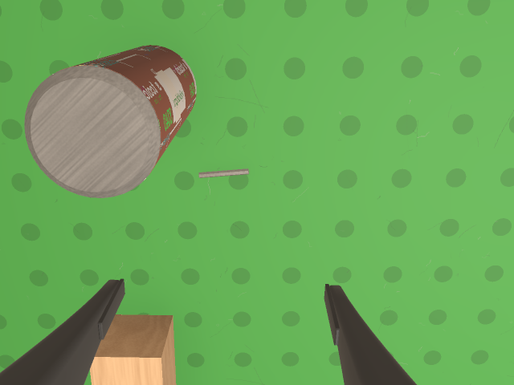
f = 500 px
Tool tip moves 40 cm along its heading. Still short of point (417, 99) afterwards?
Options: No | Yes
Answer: No
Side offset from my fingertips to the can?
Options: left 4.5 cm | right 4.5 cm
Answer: left 4.5 cm
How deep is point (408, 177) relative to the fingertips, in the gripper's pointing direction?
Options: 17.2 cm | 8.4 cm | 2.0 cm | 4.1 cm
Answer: 17.2 cm
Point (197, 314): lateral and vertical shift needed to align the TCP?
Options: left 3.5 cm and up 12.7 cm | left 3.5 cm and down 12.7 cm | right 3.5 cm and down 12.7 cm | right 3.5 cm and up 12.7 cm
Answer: left 3.5 cm and down 12.7 cm
